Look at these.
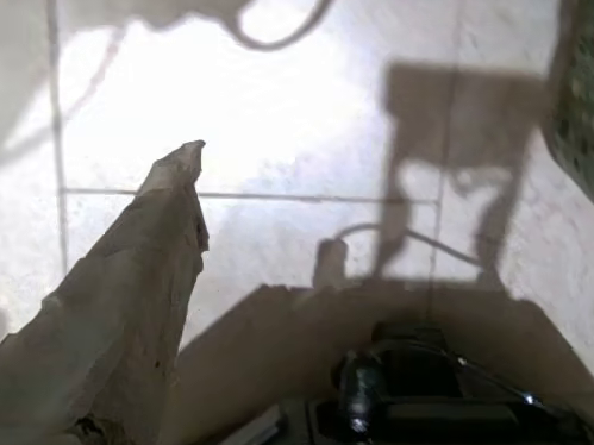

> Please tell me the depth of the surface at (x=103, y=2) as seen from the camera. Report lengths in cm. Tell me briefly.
Close to 68.9cm.
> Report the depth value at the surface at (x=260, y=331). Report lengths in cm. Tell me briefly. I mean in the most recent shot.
Estimated at 77.9cm.
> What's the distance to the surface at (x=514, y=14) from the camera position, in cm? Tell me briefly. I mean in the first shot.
Estimated at 72.8cm.
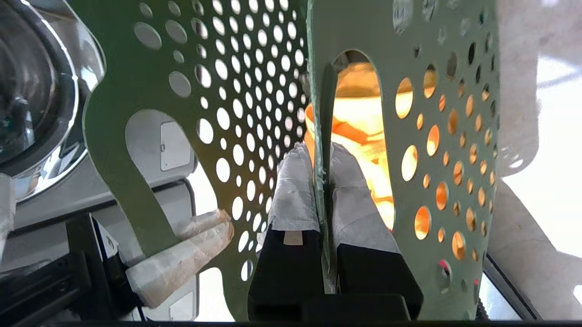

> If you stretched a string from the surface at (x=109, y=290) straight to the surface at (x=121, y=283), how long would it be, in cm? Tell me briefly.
~0.8cm
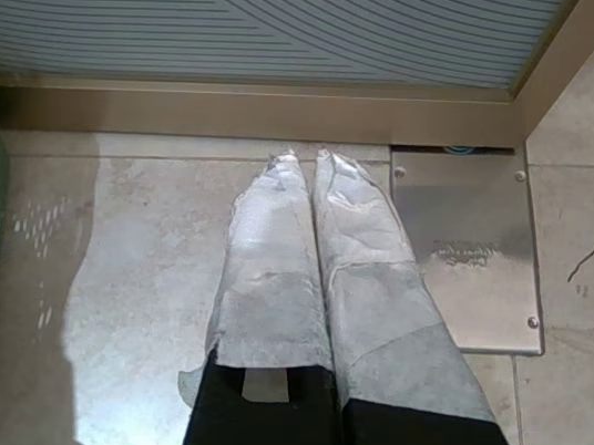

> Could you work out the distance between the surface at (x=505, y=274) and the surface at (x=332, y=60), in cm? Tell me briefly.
It comes to 30.6cm.
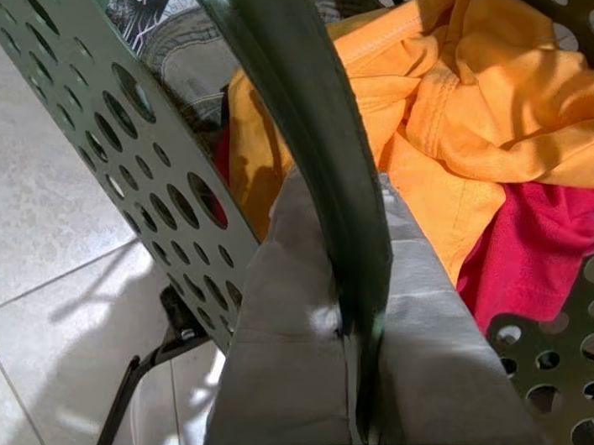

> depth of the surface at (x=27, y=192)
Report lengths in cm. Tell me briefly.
70.4cm, roughly.
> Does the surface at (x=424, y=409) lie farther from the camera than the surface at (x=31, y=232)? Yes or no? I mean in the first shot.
no
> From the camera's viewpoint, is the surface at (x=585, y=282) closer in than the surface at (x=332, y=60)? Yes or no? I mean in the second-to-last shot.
no
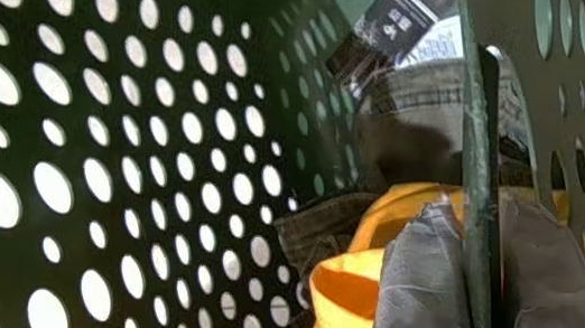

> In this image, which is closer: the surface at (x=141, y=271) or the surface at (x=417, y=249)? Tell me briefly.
It's the surface at (x=417, y=249).
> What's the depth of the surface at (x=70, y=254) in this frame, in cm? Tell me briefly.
About 21.5cm.
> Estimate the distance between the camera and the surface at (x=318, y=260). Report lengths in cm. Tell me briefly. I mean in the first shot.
Approximately 76.6cm.
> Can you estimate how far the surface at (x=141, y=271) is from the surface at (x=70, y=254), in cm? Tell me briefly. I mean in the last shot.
They're about 2.5cm apart.
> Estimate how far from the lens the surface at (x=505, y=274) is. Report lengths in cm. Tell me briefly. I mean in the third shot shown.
I'd estimate 79.5cm.
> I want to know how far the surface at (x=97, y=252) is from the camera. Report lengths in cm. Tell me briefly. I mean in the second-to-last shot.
Depth: 72.2cm.
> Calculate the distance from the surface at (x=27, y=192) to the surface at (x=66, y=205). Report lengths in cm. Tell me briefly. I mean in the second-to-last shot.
About 5.1cm.
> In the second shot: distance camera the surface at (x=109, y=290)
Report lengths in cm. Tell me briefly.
Somewhere near 16.3cm.
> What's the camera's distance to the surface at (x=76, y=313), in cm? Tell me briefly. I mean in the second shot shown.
Looks like 15.5cm.
